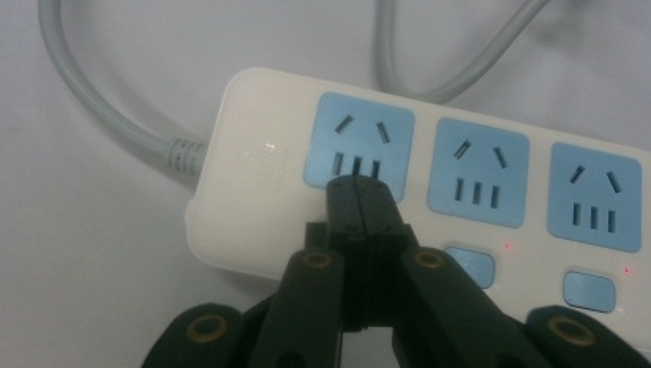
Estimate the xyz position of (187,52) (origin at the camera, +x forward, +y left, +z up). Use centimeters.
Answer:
(15.0, 6.1, 5.8)

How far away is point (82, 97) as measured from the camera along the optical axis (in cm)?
13.0

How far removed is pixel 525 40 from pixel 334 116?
0.114 meters

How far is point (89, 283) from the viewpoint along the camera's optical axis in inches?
5.14

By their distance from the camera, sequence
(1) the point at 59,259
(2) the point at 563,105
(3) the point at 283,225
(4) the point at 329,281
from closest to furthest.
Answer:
(4) the point at 329,281 → (3) the point at 283,225 → (1) the point at 59,259 → (2) the point at 563,105

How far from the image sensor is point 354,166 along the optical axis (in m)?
0.116

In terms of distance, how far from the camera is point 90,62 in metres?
0.146

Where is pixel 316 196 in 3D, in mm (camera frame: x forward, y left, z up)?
(113, 3, -4)

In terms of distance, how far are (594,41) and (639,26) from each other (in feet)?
0.086

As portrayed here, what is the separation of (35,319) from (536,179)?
7.42 inches

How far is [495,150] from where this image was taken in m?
0.120

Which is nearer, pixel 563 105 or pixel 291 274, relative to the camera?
pixel 291 274

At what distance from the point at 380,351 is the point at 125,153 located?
129 mm

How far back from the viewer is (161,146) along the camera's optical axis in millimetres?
124

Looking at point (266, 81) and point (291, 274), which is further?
point (266, 81)

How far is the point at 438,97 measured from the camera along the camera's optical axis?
0.137 m

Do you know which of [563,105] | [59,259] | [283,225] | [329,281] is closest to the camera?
[329,281]

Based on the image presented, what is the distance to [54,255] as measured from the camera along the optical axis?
0.131m

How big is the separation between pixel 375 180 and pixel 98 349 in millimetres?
119

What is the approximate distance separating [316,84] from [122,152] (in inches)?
3.38

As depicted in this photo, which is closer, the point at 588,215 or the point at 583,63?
the point at 588,215

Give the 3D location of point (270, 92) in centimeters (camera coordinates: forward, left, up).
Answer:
(12.0, 1.9, 3.2)

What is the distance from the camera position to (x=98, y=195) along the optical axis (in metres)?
0.137
